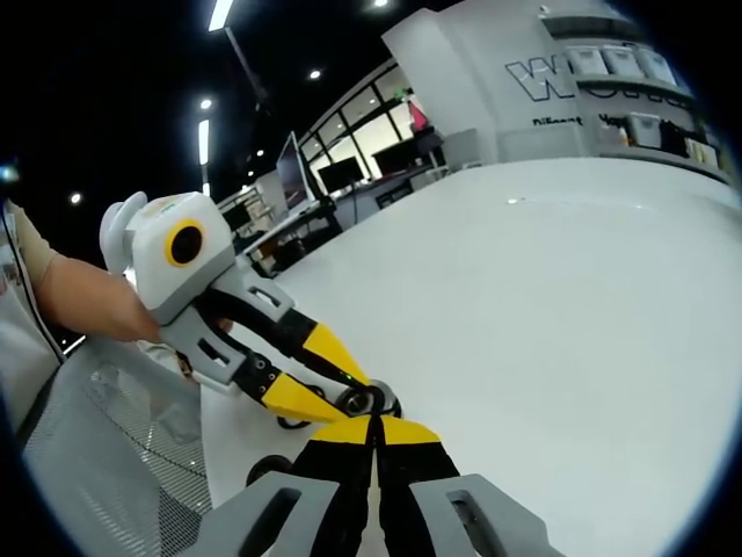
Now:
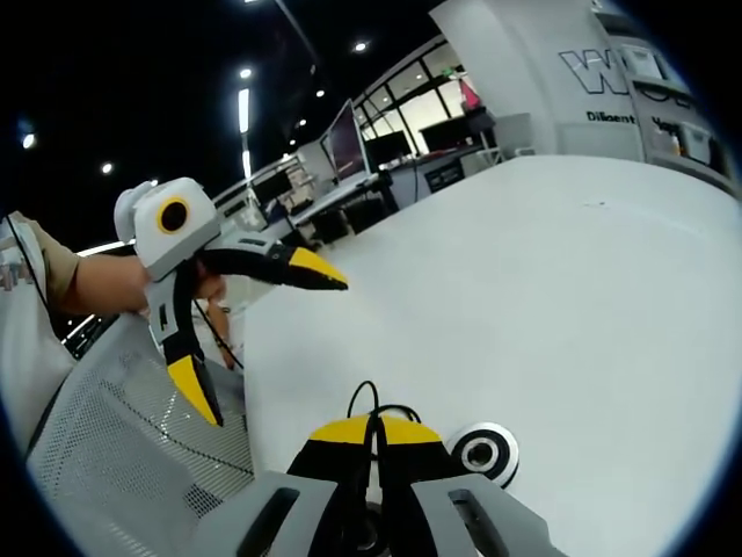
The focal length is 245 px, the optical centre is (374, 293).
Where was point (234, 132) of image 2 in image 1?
[195, 164]
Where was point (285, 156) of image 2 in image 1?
[244, 187]
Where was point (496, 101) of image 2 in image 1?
[444, 120]
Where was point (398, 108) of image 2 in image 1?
[351, 134]
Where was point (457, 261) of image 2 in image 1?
[377, 269]
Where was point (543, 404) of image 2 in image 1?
[432, 372]
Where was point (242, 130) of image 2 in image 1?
[202, 162]
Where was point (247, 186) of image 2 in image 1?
hidden
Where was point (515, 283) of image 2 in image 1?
[422, 279]
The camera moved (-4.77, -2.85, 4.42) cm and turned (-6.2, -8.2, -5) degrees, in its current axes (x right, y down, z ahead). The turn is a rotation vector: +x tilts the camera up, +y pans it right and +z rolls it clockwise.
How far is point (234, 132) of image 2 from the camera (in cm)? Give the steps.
In image 1: (195, 164)
Lens distortion: too large to triangulate
Estimated depth ~ 266.0 cm
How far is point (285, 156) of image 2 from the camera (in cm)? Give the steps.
In image 1: (244, 187)
Lens distortion: too large to triangulate
Estimated depth ~ 399.4 cm
